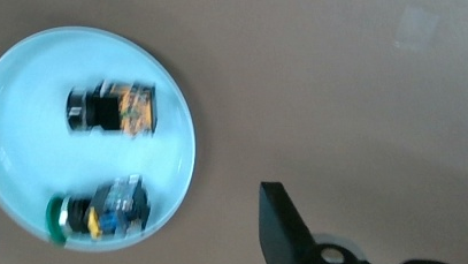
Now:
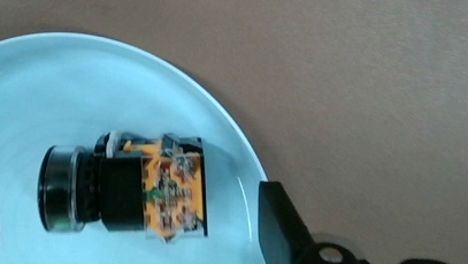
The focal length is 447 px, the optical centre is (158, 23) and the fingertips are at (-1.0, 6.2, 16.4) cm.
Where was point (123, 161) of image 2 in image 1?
[109, 99]
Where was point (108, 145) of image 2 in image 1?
[102, 88]
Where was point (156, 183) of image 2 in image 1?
[127, 107]
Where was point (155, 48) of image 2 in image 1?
[136, 36]
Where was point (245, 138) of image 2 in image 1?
[179, 90]
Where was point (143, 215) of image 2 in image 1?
[120, 124]
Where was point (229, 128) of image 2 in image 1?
[171, 83]
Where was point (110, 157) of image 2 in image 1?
[103, 94]
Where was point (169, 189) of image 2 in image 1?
[134, 111]
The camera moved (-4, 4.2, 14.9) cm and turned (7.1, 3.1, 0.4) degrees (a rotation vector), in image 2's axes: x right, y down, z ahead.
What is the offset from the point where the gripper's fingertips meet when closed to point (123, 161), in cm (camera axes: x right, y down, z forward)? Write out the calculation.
Same point in image 1: (109, 99)
Lens distortion: small
With the camera's turn undone = (109, 99) rotated by (-7.1, -3.1, -0.4) degrees = (83, 159)
Disparity in x = 83 − 123 = -40 px
Pixels from centre = 83 − 158 = -75 px
Depth = (focal length × move right − pixels from centre × move ahead) / disparity = (447 × (-4) − (-75) × 14.9) / (-40) = (-1788 − (-1117.5)) / (-40) = -670.5 / (-40) = 16.8 cm
Right of the camera = (x − centre x) × depth / focal length = (123 − 158) × 16.8 / 447 = -1.3 cm
Down from the camera = (y − centre y) × depth / focal length = (161 − 23) × 16.8 / 447 = 5.2 cm
Offset = (right, down, depth) − fingertips = (-1.3, 5.2, 16.8) − (-1.0, 6.2, 16.4) = (-0.3, -1.0, 0.4) cm
Would closing now pinch that exact spot? maybe
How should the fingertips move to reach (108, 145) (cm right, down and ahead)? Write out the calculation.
Same point in image 1: (102, 88)
Lens distortion: small
With the camera's turn undone = (102, 88) rotated by (-7.1, -3.1, -0.4) degrees = (76, 147)
Disparity in x = 76 − 108 = -32 px
Pixels from centre = 76 − 158 = -82 px
Depth = (focal length × move right − pixels from centre × move ahead) / disparity = (447 × (-4) − (-82) × 14.9) / (-32) = (-1788 − (-1221.8)) / (-32) = -566.2 / (-32) = 17.7 cm
Right of the camera = (x − centre x) × depth / focal length = (108 − 158) × 17.7 / 447 = -2.0 cm
Down from the camera = (y − centre y) × depth / focal length = (145 − 23) × 17.7 / 447 = 4.8 cm
Offset = (right, down, depth) − fingertips = (-2.0, 4.8, 17.7) − (-1.0, 6.2, 16.4) = (-1.0, -1.4, 1.3) cm
Would closing now pinch that exact spot? maybe
